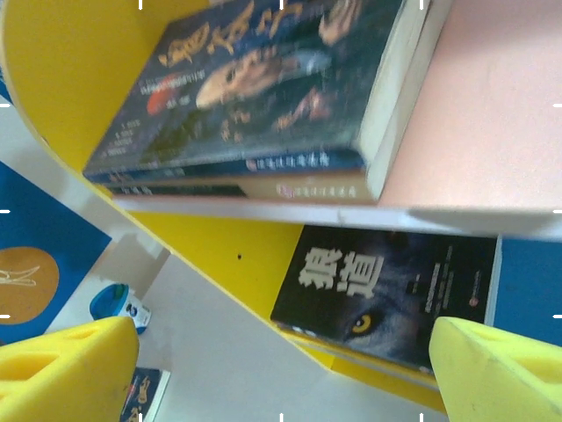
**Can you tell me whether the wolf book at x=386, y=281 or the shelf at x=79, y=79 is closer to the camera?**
shelf

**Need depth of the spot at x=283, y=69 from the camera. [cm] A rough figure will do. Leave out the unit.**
16

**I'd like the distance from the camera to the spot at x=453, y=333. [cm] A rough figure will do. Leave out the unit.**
8

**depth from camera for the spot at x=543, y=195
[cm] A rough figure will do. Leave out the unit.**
9

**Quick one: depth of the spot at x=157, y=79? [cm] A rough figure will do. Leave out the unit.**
25

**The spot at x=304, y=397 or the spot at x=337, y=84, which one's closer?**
spot at x=337, y=84

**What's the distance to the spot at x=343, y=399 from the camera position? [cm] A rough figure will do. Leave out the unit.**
47

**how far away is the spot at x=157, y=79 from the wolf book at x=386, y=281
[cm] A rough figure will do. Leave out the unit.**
27

